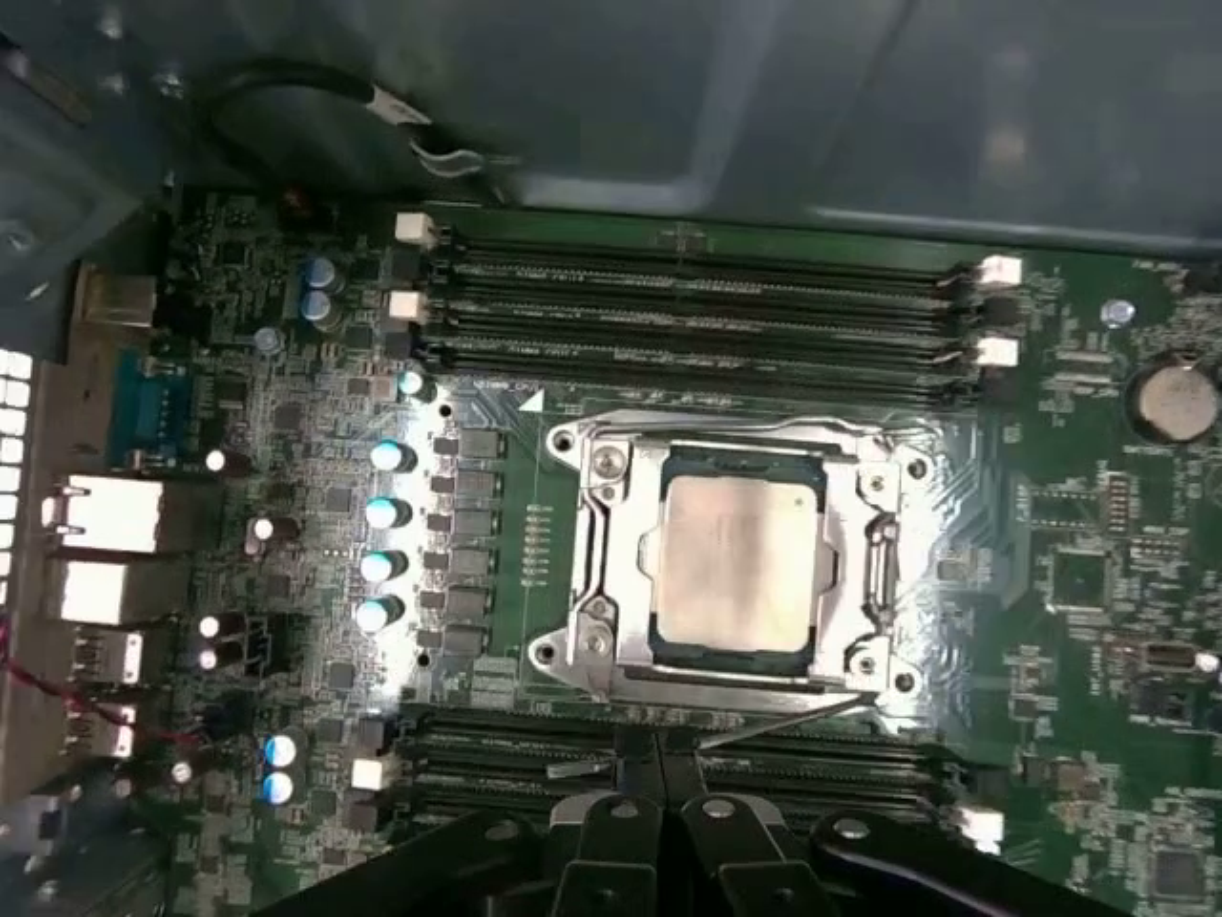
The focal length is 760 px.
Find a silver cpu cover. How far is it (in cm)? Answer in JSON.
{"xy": [736, 562], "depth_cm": 19.2}
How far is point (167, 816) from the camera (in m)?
0.197
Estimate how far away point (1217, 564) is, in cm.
19.9
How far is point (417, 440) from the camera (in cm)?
20.2
